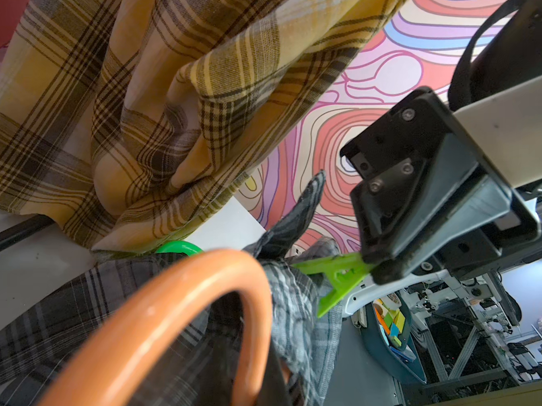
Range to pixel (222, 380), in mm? Estimated at 72 mm.
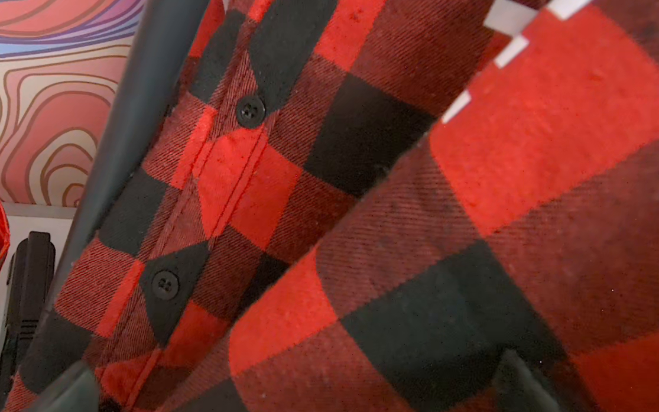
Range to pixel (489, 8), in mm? Estimated at 127 mm.
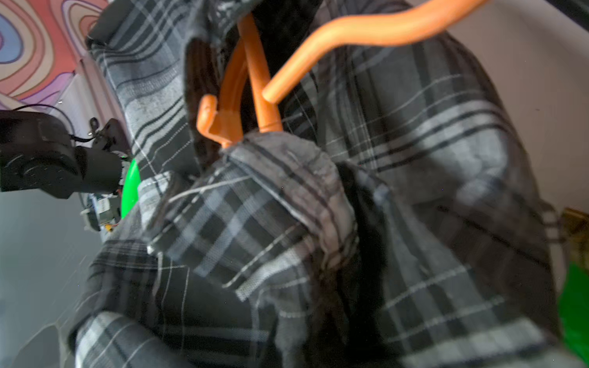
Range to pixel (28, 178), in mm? Estimated at 313 mm.
